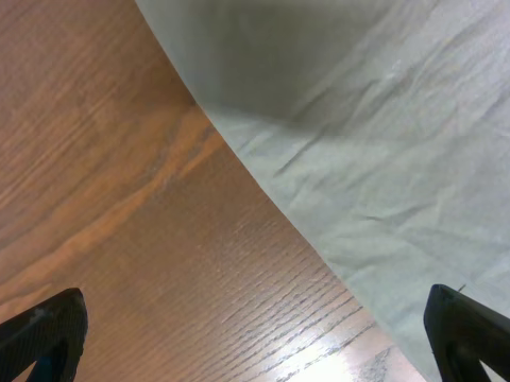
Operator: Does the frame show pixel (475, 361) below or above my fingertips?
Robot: Below
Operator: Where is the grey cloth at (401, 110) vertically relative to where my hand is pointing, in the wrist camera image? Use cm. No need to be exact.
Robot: Up: 3 cm
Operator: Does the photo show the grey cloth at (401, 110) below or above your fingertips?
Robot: Above
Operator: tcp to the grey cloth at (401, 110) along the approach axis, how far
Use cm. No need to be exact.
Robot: About 14 cm
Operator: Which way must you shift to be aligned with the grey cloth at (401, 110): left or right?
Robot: Right
